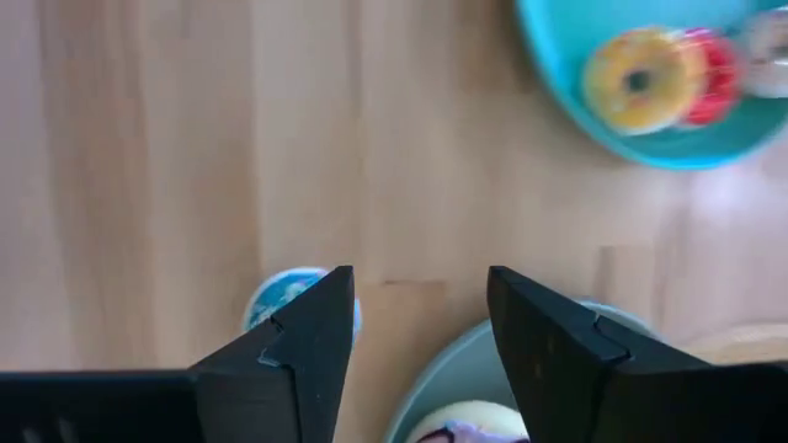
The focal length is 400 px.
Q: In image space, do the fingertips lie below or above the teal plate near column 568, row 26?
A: Below
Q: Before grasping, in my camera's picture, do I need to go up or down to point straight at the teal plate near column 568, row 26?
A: Up
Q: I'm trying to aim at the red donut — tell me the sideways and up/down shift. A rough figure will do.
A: Right 156mm; up 42mm
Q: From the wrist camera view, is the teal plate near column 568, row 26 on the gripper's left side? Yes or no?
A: No
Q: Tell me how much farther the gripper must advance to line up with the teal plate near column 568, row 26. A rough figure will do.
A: 122mm
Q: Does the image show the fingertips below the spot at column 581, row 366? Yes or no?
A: No
